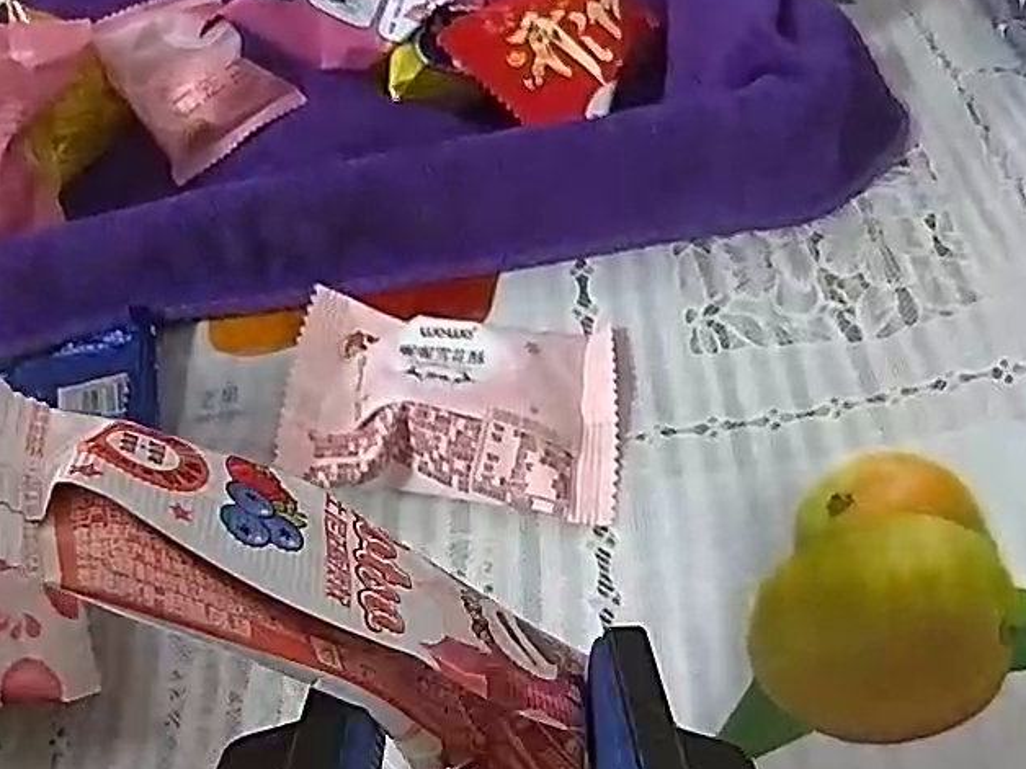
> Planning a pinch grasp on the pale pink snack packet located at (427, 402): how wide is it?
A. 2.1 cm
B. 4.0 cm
B
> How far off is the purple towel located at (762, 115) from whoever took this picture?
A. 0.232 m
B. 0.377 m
A
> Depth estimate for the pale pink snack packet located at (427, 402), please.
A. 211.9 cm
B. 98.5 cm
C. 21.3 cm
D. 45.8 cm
C
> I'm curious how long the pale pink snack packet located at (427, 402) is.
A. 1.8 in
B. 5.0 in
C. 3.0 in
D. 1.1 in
C
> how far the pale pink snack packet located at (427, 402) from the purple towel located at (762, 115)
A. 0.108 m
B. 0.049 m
A
